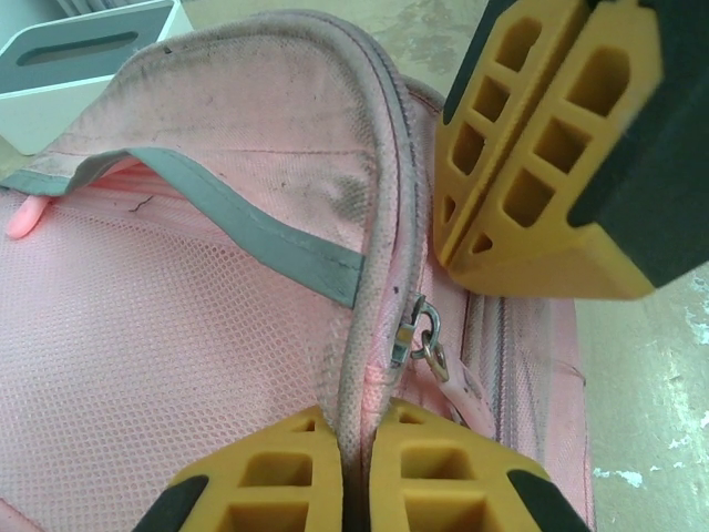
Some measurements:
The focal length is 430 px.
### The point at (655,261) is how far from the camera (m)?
roughly 0.084 meters

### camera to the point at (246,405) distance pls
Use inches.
roughly 4.4 inches

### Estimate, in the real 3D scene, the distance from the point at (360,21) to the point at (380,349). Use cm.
roughly 43.9 centimeters

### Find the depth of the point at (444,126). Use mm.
roughly 111 millimeters

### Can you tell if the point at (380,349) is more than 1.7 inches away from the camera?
yes

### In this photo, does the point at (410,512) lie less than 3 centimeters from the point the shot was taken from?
no

